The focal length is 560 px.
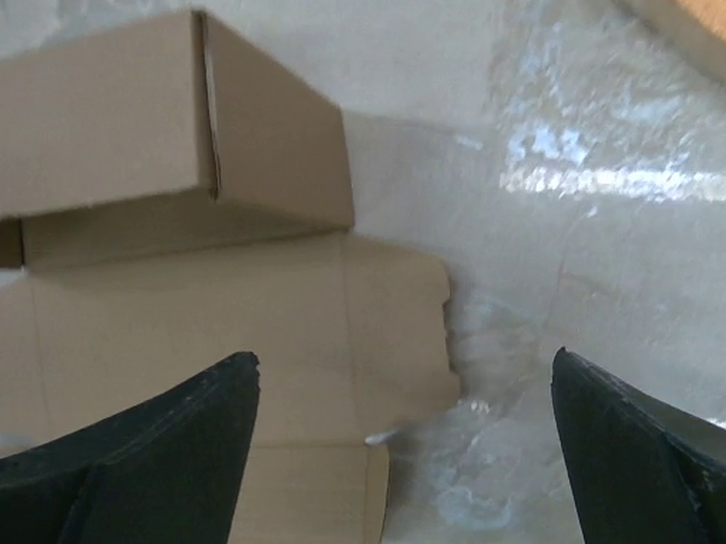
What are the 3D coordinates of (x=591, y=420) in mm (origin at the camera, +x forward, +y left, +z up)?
(114, -48, -31)

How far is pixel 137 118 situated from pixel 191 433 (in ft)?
0.30

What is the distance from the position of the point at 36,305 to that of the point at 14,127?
152 millimetres

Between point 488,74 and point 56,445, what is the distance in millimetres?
187

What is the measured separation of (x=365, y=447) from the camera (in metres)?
0.23

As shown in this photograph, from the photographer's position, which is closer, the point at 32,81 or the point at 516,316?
the point at 32,81

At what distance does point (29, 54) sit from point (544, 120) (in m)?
0.17

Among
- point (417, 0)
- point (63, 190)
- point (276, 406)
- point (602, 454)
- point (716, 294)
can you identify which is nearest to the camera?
point (602, 454)

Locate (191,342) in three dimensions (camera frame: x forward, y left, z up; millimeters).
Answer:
(264, 79, -33)

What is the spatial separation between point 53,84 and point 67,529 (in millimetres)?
139

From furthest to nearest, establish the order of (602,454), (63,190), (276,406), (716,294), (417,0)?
(276,406), (417,0), (716,294), (63,190), (602,454)

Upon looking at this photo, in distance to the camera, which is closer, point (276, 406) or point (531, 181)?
point (531, 181)

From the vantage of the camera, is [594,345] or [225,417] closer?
[225,417]

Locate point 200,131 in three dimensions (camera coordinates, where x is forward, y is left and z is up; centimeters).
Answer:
(14.9, 4.2, 3.6)

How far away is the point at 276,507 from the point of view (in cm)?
25.0

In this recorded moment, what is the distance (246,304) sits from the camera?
0.830 feet

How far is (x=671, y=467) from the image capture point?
7.8 centimetres

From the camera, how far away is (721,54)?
0.17m

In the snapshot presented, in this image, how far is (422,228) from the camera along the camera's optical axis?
22.4cm

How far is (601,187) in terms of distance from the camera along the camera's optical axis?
0.20 metres

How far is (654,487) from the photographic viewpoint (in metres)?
0.08

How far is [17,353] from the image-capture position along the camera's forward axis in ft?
0.99

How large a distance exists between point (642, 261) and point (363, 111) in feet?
0.40
